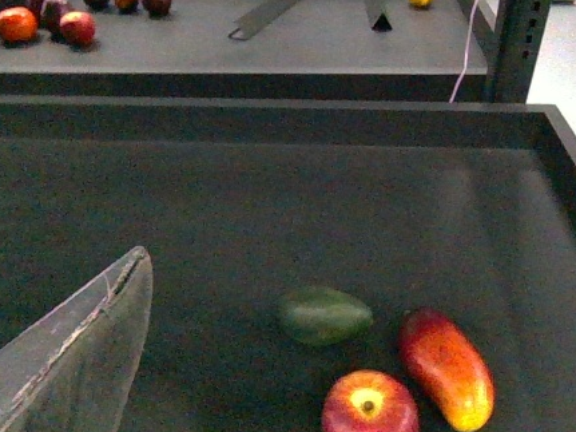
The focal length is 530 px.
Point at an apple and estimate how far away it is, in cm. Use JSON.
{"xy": [370, 420], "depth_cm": 42.3}
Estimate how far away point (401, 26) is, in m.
1.258
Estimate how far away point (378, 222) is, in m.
0.708
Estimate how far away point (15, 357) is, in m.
0.070
